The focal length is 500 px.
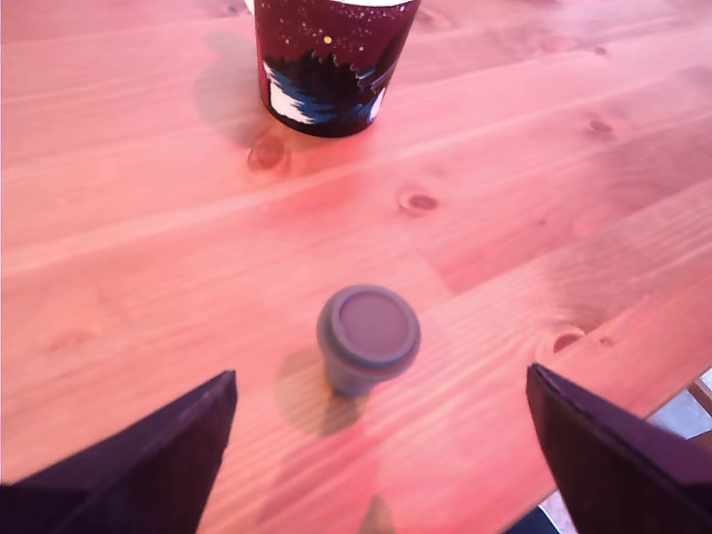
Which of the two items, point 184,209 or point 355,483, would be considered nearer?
point 355,483

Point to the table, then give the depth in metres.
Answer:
(135, 223), 0.222 metres

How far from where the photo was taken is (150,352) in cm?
19.1

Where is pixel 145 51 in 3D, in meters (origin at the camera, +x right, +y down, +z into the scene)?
(-0.122, -0.125, 0.287)

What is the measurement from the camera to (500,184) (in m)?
0.286

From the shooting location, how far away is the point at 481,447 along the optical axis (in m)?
0.197

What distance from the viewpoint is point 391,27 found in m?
0.227

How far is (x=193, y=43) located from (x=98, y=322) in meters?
0.188

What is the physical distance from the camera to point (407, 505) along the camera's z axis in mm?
180

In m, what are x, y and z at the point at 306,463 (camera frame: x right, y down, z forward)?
(-0.019, 0.069, 0.180)

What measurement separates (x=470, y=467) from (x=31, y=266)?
189 mm

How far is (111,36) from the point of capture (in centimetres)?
28.9

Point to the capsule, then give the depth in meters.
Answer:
(367,337), 0.164 meters

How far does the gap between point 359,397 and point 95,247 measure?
12.7 cm

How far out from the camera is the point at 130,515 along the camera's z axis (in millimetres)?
83

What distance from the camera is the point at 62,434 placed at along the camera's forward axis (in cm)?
17.0

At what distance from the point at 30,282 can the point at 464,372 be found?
178mm

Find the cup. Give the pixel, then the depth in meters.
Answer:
[332,67], 0.237 meters

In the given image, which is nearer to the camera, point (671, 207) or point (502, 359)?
point (502, 359)

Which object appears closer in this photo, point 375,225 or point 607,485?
point 607,485
